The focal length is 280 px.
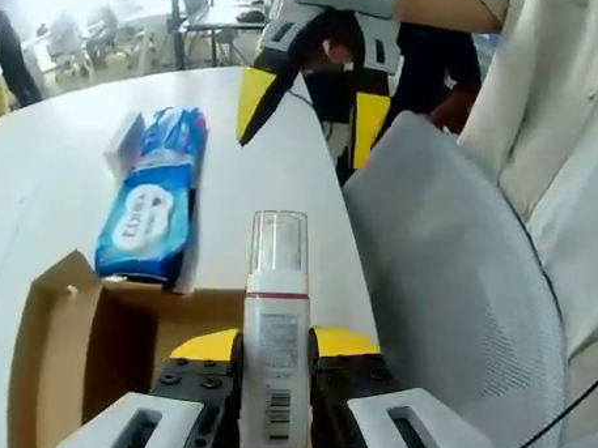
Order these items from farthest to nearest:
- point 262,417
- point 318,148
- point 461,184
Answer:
1. point 318,148
2. point 461,184
3. point 262,417

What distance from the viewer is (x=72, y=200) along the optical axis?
13.64 inches

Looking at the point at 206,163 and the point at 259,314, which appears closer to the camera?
the point at 259,314

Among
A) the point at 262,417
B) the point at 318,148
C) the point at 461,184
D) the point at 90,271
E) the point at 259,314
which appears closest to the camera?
the point at 262,417

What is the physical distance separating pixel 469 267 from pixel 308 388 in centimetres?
23.2

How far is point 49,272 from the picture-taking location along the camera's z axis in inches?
7.68

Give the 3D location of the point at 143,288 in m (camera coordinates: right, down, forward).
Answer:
(-0.128, 0.055, 0.200)

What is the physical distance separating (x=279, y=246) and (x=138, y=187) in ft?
1.00

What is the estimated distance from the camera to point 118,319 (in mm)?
209

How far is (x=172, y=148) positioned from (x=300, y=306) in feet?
1.14

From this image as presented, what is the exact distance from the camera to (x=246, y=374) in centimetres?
9.6

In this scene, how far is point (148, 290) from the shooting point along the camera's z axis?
0.659ft

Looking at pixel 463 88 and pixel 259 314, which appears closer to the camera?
pixel 259 314

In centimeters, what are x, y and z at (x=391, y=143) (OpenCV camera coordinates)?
(12.4, -10.5, 34.0)

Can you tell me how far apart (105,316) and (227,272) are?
153 mm

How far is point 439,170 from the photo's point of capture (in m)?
0.29

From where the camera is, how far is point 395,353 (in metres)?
0.30

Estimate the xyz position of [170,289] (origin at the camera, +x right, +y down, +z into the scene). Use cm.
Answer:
(-14.8, 7.9, 29.2)

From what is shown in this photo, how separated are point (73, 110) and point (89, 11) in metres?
3.61

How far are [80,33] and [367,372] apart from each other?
14.122 feet

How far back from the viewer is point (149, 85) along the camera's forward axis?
589 mm

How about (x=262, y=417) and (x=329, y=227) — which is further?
(x=329, y=227)

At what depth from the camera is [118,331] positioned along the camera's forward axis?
0.21m
